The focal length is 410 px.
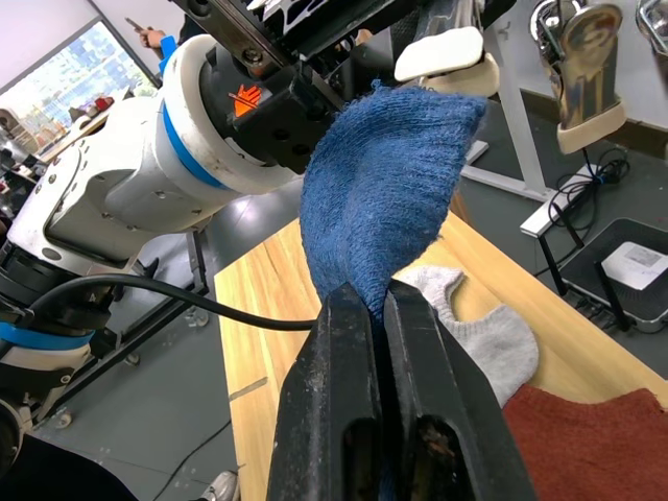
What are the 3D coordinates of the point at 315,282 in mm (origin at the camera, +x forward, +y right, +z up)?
(121, -6, -10)

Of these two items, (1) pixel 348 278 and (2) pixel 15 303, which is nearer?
(1) pixel 348 278

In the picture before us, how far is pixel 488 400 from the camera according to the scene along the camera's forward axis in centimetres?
6.2

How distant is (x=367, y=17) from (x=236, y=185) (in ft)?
0.270

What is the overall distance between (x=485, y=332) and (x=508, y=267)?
0.235ft

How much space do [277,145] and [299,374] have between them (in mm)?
104

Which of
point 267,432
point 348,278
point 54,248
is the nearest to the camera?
point 348,278

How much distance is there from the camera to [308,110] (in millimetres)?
137

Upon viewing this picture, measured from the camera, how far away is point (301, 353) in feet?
0.241

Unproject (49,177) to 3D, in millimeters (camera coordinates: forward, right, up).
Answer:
(206, -147, 36)

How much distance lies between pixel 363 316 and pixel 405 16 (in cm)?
9.2

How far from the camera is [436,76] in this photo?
0.388ft

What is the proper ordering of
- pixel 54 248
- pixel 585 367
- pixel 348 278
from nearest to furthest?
pixel 348 278 < pixel 54 248 < pixel 585 367

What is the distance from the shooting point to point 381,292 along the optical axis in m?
0.088

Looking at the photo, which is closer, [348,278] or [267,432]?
[348,278]

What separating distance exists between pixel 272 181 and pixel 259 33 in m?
0.068

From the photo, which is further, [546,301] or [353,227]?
[546,301]

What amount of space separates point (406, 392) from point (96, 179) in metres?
0.176

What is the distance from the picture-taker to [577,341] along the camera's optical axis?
0.288 metres

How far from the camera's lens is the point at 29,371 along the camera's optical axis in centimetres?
22.3

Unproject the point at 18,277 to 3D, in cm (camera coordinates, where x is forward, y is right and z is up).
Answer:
(20.4, -16.1, -1.5)

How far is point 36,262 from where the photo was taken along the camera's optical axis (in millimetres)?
204

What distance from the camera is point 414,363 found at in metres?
0.064
